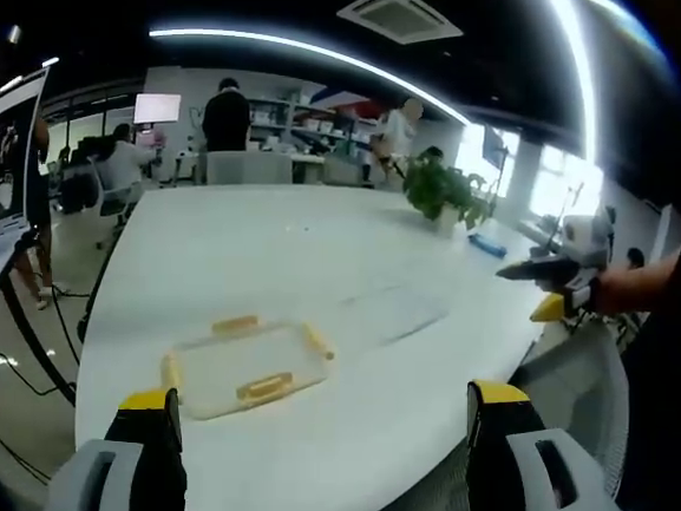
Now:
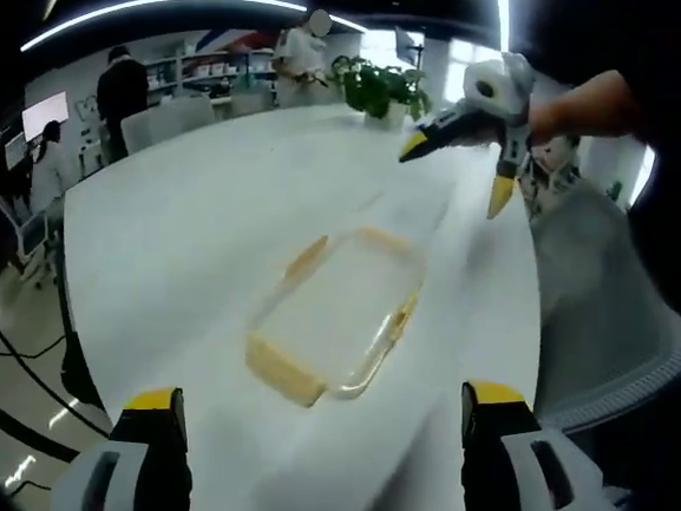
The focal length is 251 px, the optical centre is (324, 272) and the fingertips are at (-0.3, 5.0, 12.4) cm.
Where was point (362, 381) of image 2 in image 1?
[208, 415]
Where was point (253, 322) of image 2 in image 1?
[179, 347]
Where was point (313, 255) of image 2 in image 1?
[242, 325]
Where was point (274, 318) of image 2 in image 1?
[194, 353]
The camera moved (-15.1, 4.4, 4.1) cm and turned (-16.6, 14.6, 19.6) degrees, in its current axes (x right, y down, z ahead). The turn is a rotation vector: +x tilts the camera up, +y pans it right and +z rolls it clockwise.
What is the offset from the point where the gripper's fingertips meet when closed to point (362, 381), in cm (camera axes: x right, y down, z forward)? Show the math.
Same point in image 1: (208, 415)
Lens distortion: too large to triangulate
Depth ≈ 16.8 cm
Right of the camera ≈ 2.8 cm
Down from the camera ≈ 7.9 cm
From the fingertips = (right, down, depth) − fingertips = (2.8, 7.9, 16.8) − (-0.3, 5.0, 12.4) = (3.1, 2.9, 4.4) cm
Between the fingers? no
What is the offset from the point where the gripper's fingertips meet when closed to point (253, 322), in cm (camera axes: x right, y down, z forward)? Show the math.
Same point in image 1: (179, 347)
Lens distortion: too large to triangulate
Depth ≈ 20.0 cm
Right of the camera ≈ -5.9 cm
Down from the camera ≈ 4.1 cm
From the fingertips = (right, down, depth) − fingertips = (-5.9, 4.1, 20.0) − (-0.3, 5.0, 12.4) = (-5.6, -0.9, 7.6) cm
Between the fingers? no
